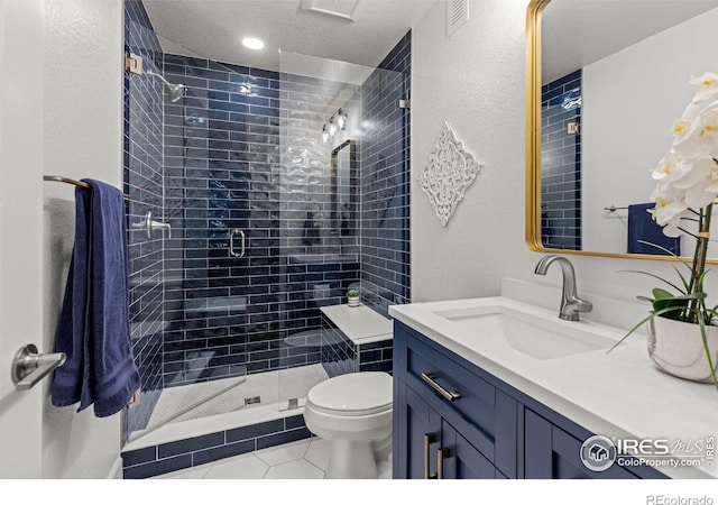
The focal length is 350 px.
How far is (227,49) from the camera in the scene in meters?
2.49

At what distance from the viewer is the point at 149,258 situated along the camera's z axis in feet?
7.02

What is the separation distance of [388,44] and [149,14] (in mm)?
1485

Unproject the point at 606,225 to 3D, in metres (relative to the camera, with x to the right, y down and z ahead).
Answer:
(0.75, -0.08, 1.06)

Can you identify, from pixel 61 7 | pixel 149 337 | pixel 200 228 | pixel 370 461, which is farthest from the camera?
pixel 200 228

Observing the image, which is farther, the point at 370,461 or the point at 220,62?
the point at 220,62

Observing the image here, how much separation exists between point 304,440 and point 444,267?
1275mm

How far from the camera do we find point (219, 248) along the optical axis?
8.69ft

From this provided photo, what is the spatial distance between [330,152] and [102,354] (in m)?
1.72

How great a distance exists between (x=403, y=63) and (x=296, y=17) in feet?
2.32

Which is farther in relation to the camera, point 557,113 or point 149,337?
point 149,337

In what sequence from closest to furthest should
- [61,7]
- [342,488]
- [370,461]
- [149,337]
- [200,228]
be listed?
[342,488] → [61,7] → [370,461] → [149,337] → [200,228]

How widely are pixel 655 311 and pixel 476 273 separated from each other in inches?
35.9

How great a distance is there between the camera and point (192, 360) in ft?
8.32

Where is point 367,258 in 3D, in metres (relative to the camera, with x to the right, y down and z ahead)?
(0.06, 0.05, 2.54)

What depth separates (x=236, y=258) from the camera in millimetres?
2703

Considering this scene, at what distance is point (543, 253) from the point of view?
1264 millimetres

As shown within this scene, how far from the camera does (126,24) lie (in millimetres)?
1727

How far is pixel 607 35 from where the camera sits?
3.52ft

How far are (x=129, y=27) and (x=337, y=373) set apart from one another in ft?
7.21

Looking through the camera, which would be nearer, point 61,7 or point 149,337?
point 61,7

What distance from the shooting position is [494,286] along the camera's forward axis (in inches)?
59.0

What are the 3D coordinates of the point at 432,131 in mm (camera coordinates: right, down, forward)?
(411, -674, 1948)
